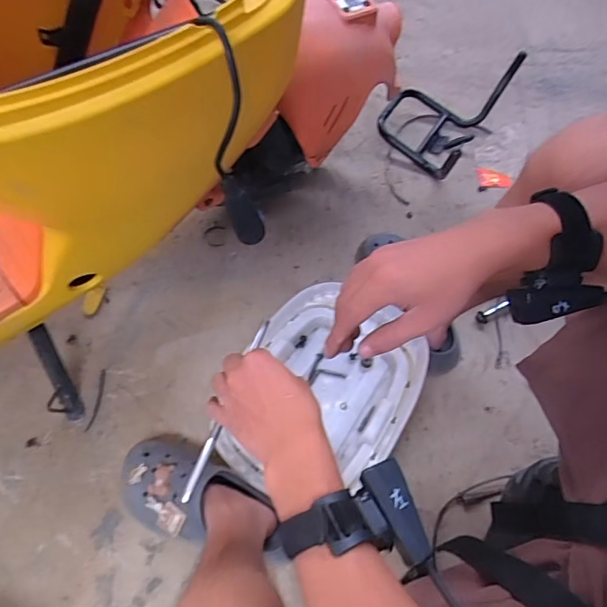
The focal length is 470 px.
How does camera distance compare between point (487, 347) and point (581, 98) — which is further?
point (581, 98)

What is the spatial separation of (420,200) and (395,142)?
160mm

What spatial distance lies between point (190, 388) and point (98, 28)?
20.64 inches

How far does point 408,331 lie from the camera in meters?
0.372

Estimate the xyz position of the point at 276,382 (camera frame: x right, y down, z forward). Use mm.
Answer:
(-21, 62, 373)

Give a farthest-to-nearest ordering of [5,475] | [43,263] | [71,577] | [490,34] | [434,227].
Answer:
[490,34] → [434,227] → [5,475] → [71,577] → [43,263]

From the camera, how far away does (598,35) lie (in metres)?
1.260

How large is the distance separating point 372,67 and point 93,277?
0.497m

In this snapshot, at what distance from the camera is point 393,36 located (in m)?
0.725

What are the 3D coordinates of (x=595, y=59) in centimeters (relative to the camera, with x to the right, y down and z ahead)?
(75.1, -62.7, 121.5)

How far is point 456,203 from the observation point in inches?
38.88

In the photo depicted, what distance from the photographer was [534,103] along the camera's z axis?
1145 millimetres

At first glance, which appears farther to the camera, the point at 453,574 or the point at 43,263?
the point at 43,263

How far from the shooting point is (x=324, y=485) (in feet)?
1.047

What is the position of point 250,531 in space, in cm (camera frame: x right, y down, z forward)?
(-6.2, 26.6, 55.2)

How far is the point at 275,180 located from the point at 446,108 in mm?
601

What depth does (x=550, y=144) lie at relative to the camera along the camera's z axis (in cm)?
46.1

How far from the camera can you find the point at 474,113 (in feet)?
3.695

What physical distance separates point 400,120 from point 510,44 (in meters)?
0.460

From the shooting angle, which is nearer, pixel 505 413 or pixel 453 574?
pixel 453 574

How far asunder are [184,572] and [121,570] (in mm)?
85

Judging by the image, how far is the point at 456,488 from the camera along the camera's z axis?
70.3cm

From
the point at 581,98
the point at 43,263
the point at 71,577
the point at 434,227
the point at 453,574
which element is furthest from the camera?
the point at 581,98
